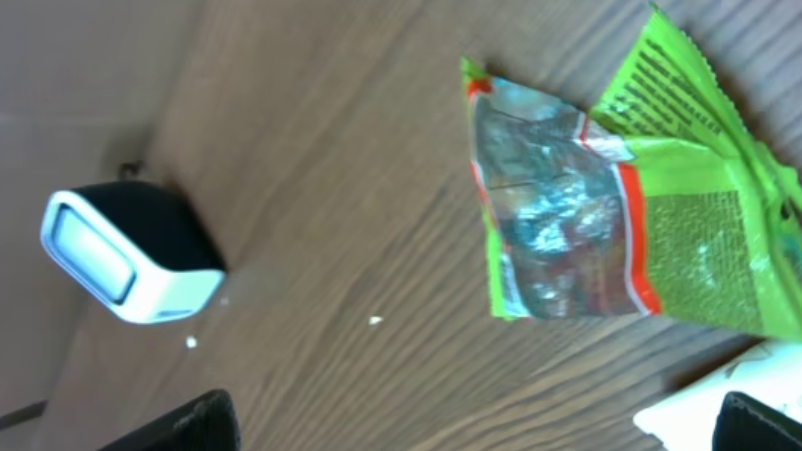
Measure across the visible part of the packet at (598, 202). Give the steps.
Real size ≈ 14.1 cm
Edge pixels: (484, 218), (796, 177)
Size in pixels = √((796 − 484)² + (218 − 177)²) = 315 px
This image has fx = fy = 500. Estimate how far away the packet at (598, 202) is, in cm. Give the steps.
Depth = focal length × real size ÷ size in pixels = 500 × 14.1 ÷ 315 = 22.4 cm
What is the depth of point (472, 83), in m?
0.26
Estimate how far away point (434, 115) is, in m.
0.29
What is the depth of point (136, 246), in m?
0.39
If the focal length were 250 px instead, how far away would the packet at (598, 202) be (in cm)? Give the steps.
Depth = focal length × real size ÷ size in pixels = 250 × 14.1 ÷ 315 = 11.2 cm
